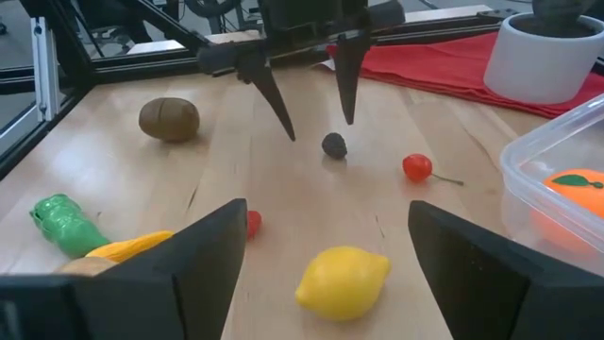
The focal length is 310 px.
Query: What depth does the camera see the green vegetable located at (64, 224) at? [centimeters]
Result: 24.6
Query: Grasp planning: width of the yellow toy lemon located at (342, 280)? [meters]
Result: 0.047
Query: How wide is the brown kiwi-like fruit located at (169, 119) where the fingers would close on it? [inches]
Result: 2.6
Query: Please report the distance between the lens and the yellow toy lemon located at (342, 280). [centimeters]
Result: 17.8
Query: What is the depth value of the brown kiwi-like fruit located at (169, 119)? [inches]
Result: 13.3
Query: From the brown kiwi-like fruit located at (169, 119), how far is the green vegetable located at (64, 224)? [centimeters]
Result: 14.3
